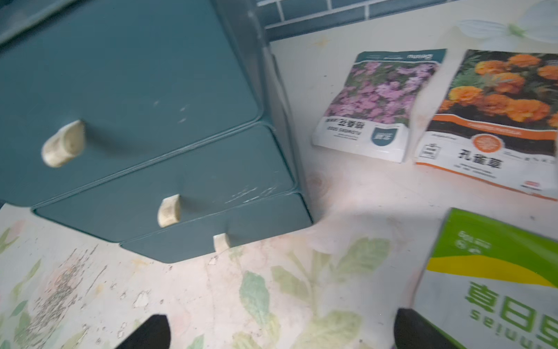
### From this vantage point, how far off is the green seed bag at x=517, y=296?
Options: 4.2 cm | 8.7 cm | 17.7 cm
17.7 cm

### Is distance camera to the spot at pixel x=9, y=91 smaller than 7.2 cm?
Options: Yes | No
No

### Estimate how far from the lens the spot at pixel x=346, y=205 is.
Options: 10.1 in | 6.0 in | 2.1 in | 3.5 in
10.1 in

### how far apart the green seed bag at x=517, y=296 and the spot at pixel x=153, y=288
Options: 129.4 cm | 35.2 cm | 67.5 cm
35.2 cm

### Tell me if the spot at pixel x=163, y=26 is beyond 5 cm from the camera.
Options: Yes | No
Yes

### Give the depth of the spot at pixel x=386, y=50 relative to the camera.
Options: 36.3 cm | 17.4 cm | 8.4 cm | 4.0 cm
36.3 cm

